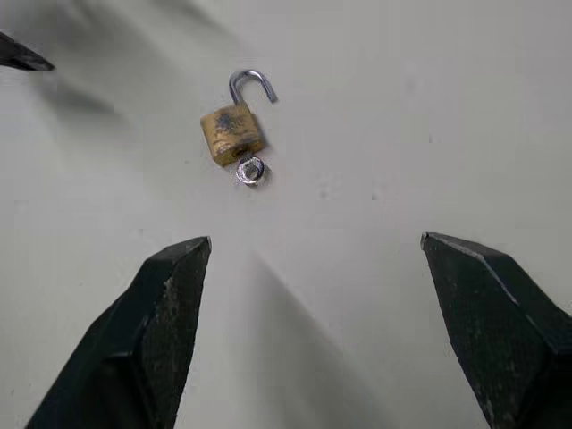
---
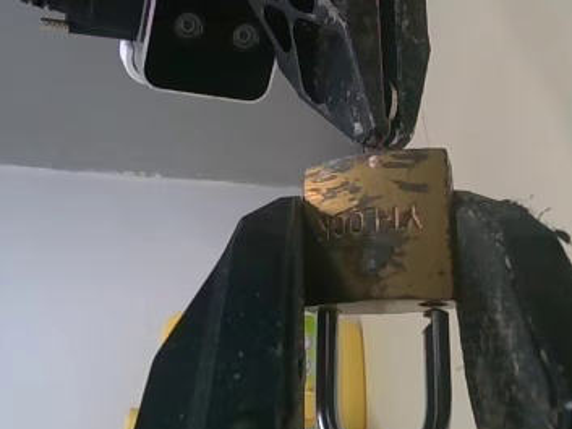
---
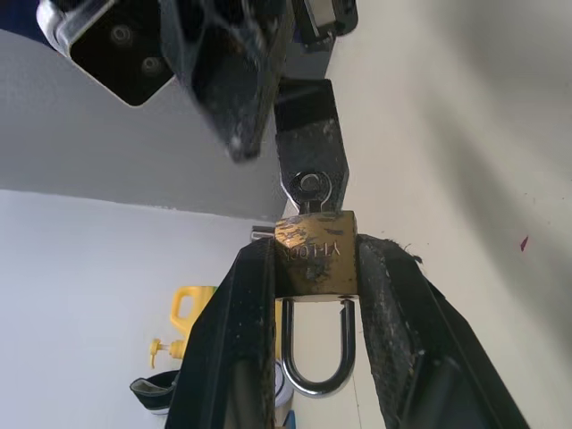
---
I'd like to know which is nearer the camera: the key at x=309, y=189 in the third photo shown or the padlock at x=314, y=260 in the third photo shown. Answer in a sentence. The padlock is closer.
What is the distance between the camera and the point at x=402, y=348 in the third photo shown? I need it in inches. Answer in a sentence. It's about 2.5 inches away.
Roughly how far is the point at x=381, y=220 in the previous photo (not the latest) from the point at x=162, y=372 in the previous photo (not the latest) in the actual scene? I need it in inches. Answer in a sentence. It's about 1.6 inches.
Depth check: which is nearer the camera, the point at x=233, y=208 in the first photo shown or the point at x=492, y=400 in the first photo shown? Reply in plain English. The point at x=492, y=400 in the first photo shown, I think.
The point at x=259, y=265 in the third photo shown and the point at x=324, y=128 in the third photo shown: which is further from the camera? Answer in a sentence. That's the point at x=324, y=128 in the third photo shown.
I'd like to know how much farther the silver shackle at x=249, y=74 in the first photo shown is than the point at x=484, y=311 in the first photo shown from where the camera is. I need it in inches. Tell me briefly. 4.2 inches farther.
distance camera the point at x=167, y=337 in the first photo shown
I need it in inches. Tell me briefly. Depth: 2.7 inches.
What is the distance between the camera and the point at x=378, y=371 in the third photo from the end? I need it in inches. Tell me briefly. 4.7 inches, roughly.
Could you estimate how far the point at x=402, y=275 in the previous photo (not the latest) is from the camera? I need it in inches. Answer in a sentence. I'd estimate 3.7 inches.
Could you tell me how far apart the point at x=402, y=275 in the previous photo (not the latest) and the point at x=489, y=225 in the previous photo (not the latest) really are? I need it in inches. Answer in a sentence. That's roughly 0.7 inches.
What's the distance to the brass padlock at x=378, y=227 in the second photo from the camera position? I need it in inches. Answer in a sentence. That's 3.8 inches.
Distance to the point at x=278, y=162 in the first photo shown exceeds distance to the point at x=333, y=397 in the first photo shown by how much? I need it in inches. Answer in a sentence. The point at x=278, y=162 in the first photo shown sits 1.5 inches further back.
